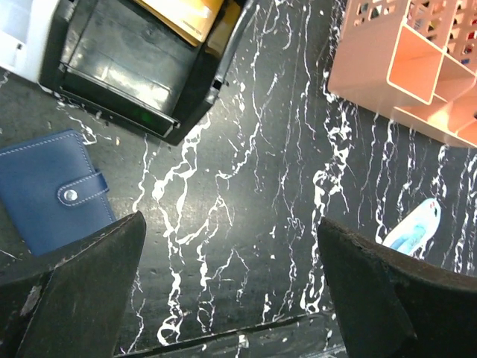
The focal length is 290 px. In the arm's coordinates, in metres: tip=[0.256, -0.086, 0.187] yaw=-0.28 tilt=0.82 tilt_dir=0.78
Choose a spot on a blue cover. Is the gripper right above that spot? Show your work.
Blue cover: at (54, 198)
Spot straight below the gripper: (154, 173)
Gap right in the picture ≈ -0.090 m
Gap up in the picture ≈ -0.012 m
Picture right, in the arm's axes = (cos(yaw), sin(yaw)) = (cos(-0.28), sin(-0.28)) = (0.961, -0.276)
Picture up, in the arm's axes = (-sin(yaw), cos(yaw)) = (0.276, 0.961)
Move = gap right × picture right + gap up × picture up = -0.090 × (0.961, -0.276) + (-0.012) × (0.276, 0.961) = (-0.090, 0.013) m
New position = tip + move = (0.256, -0.086) + (-0.090, 0.013) = (0.166, -0.073) m
Length of the move = √((-0.090)² + 0.013²) = 0.091 m
Lined up (within 0.02 m)? 0.091 ≥ 0.02, so no
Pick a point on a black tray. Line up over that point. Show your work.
Black tray: at (115, 60)
Spot straight below the gripper: (154, 173)
Gap right in the picture ≈ -0.031 m
Gap up in the picture ≈ 0.108 m
Picture right, in the arm's axes = (cos(yaw), sin(yaw)) = (cos(-0.28), sin(-0.28)) = (0.961, -0.276)
Picture up, in the arm's axes = (-sin(yaw), cos(yaw)) = (0.276, 0.961)
Move = gap right × picture right + gap up × picture up = -0.031 × (0.961, -0.276) + 0.108 × (0.276, 0.961) = (0.000, 0.112) m
New position = tip + move = (0.256, -0.086) + (0.000, 0.112) = (0.256, 0.026) m
Length of the move = √(0.000² + 0.112²) = 0.112 m
Lined up already (within 0.02 m)? 0.112 ≥ 0.02, so no
